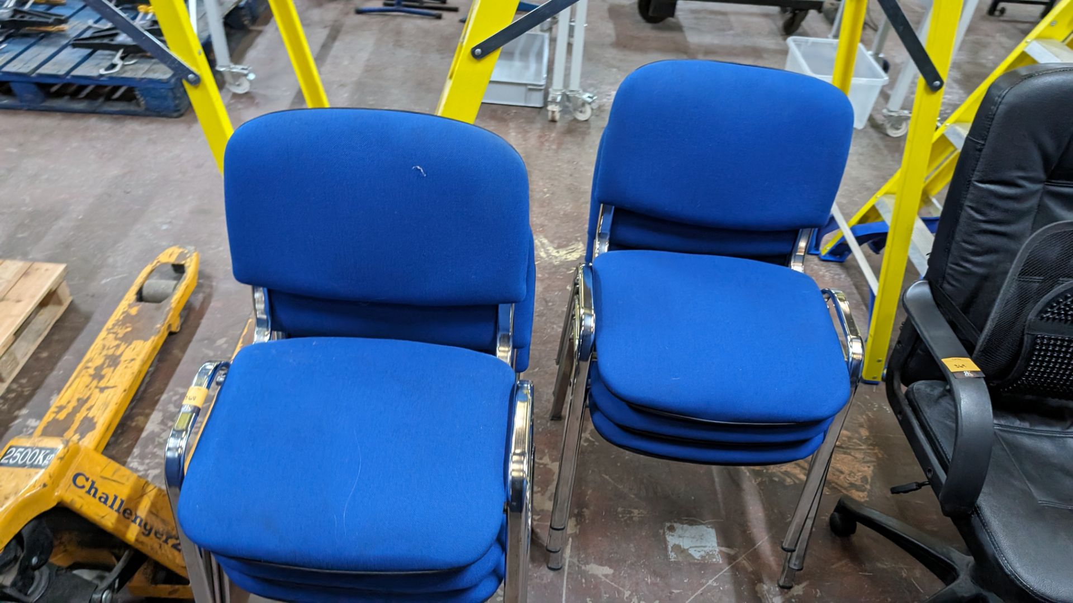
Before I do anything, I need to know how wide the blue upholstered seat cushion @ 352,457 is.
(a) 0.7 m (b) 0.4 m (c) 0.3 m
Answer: (b) 0.4 m
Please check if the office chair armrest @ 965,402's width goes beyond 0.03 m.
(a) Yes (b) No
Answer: (a) Yes
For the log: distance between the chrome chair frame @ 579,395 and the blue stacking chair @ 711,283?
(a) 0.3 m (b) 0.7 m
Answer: (a) 0.3 m
